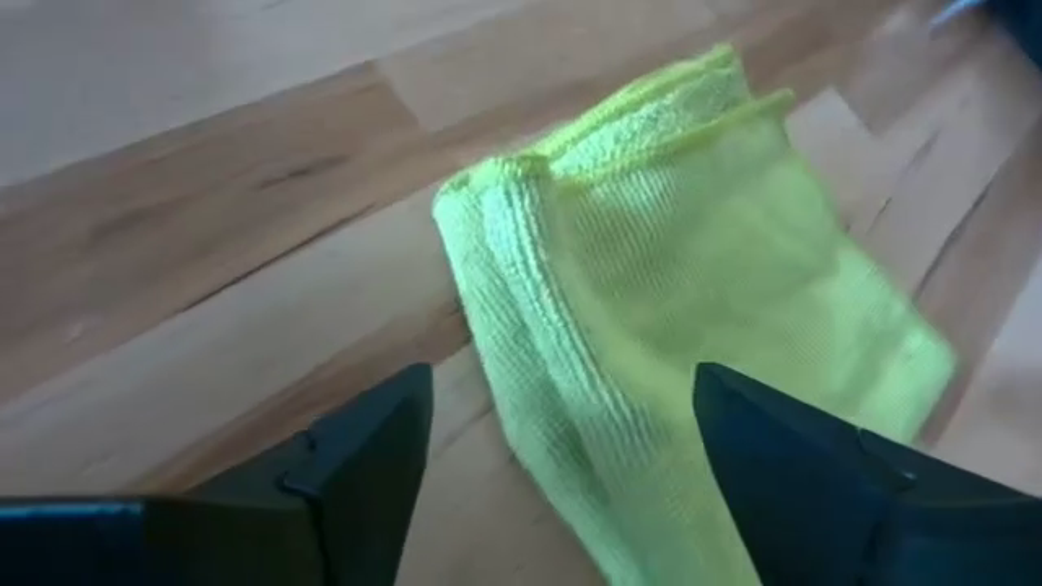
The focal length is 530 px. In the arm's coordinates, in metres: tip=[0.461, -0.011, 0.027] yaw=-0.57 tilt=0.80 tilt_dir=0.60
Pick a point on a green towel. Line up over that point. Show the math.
Green towel: pixel (653, 253)
Spot straight below the gripper: (538, 404)
Error right in the image ≈ 0.038 m
Error up in the image ≈ 0.047 m
Image right, in the arm's axes = (cos(yaw), sin(yaw)) = (cos(-0.57), sin(-0.57)) = (0.842, -0.540)
Image up, in the arm's axes = (-sin(yaw), cos(yaw)) = (0.540, 0.842)
Move = error right · image right + error up · image up = 0.038 · (0.842, -0.540) + 0.047 · (0.540, 0.842) = (0.057, 0.019) m
Target = tip + move = (0.461, -0.011) + (0.057, 0.019) = (0.518, 0.008) m
Distance to move = √(0.057² + 0.019²) = 0.060 m
Lined up already (within 0.02 m)? 0.060 ≥ 0.02, so no
